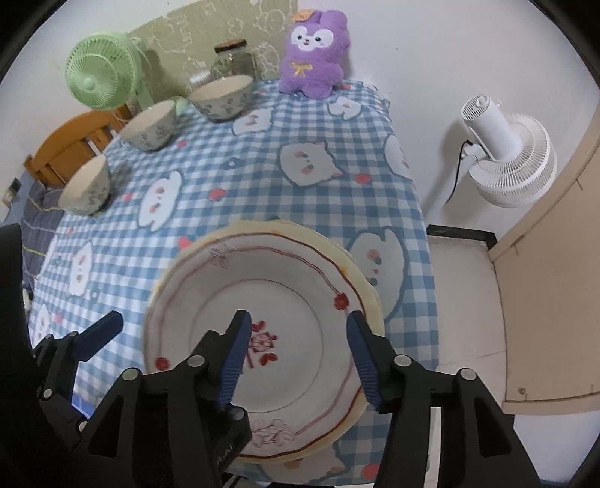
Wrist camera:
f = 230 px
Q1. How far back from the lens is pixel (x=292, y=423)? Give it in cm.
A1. Somewhere near 13.2 centimeters.

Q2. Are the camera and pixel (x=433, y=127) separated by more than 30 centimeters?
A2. yes

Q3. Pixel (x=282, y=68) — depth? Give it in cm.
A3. 36.5 centimeters.

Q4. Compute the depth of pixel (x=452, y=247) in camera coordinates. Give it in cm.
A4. 102.1 centimeters from the camera.

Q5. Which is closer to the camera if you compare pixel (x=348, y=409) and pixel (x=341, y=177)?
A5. Pixel (x=348, y=409) is closer.

